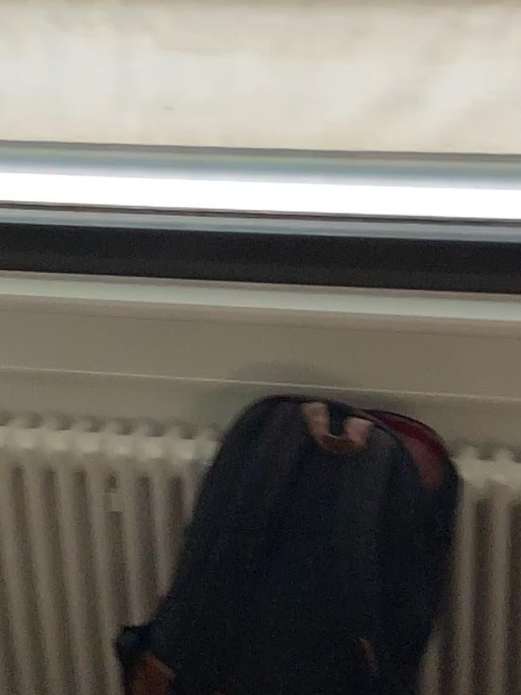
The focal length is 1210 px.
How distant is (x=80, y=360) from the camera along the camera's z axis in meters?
1.71

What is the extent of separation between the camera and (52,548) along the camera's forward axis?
175 cm

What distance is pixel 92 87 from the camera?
1854 mm

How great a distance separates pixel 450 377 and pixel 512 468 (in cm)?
14

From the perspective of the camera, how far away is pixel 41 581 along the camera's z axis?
1768 millimetres

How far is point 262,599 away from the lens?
1.41 m

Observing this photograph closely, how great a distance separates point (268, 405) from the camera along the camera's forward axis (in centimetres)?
146

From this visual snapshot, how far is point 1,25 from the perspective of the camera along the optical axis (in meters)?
1.87

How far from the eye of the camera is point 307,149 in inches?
70.7

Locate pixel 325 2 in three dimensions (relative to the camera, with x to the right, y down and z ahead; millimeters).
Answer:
(92, -492, 1730)

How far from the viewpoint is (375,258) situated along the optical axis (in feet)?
5.27

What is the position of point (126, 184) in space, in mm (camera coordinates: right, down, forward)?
(-193, -236, 1774)

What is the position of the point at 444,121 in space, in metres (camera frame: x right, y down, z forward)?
(0.26, -0.33, 1.73)
